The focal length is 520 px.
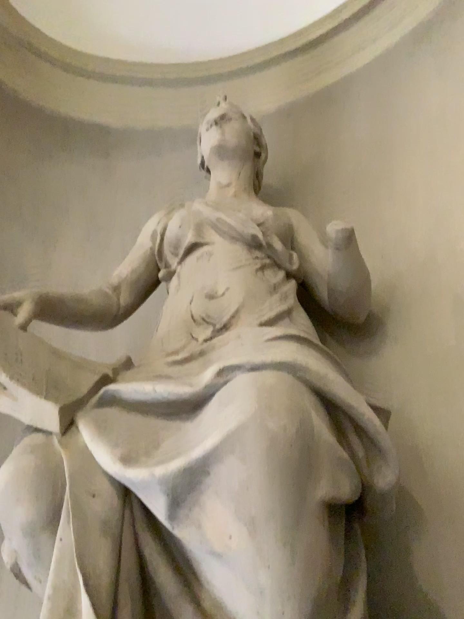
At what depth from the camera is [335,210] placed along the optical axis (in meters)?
2.93

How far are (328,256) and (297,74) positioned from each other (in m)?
2.04

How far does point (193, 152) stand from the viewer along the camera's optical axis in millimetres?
3656

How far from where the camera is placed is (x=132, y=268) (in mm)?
2373

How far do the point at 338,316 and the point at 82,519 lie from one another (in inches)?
60.2

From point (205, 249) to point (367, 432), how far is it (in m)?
1.14

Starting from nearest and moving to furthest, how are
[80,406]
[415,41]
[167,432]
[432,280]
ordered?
1. [167,432]
2. [80,406]
3. [432,280]
4. [415,41]

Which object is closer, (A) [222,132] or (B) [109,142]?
(A) [222,132]

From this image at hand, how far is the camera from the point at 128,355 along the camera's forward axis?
2451 mm

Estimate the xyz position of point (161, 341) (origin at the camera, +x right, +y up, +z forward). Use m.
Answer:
(-0.27, -0.13, 1.99)

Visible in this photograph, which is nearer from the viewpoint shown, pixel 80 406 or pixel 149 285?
pixel 80 406

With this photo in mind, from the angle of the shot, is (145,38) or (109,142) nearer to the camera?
(109,142)

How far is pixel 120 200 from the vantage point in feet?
11.0

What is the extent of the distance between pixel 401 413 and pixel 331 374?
1.02m

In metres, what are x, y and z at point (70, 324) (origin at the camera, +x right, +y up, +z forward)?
(-0.65, -0.06, 2.08)

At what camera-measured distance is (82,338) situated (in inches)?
92.1

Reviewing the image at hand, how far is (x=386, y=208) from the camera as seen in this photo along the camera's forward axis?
269 centimetres

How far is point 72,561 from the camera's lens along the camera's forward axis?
116 cm

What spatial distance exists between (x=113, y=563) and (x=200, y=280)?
3.73 feet

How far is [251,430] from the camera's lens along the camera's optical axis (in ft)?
3.54

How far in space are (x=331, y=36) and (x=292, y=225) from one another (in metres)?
1.92

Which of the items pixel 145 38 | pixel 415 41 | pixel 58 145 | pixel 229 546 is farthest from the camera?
pixel 145 38

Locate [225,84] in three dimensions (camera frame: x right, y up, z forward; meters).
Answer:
(-0.06, 1.64, 3.81)
